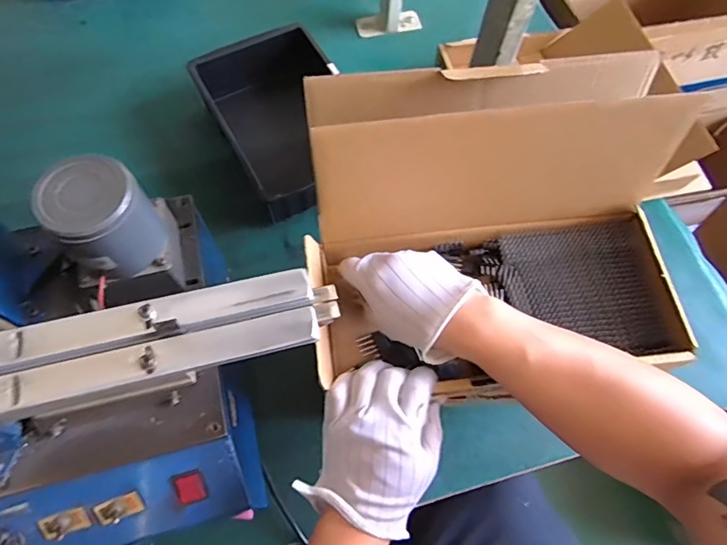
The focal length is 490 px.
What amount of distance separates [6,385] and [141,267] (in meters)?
0.145

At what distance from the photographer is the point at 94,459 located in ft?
1.403

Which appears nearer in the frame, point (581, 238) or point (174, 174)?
point (581, 238)

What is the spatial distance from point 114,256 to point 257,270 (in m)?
0.306

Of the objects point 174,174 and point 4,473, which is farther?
point 174,174

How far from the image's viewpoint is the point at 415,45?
0.927 meters

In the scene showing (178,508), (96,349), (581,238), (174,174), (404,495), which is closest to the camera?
(96,349)

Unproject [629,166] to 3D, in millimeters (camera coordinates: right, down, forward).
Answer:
(254, -102, 468)

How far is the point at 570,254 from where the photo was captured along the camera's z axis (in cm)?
50.4

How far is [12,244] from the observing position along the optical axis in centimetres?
48.4

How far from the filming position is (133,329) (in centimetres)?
33.9

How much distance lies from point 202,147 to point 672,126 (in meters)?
0.650

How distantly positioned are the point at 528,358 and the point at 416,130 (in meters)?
0.200

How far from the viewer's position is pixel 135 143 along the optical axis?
2.624ft

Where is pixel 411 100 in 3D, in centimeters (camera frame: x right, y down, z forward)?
(4.4, -15.6, 44.4)

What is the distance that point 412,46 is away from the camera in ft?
3.047

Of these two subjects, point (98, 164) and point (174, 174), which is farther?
point (174, 174)

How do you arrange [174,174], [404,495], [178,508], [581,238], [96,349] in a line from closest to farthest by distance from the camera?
[96,349] < [404,495] < [178,508] < [581,238] < [174,174]

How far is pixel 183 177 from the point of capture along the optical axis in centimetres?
78.1

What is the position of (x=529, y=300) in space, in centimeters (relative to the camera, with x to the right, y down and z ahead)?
(16.7, 2.8, 49.1)

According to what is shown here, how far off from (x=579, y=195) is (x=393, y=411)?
0.961ft

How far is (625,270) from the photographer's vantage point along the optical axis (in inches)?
19.70

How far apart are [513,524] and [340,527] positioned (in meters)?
0.356
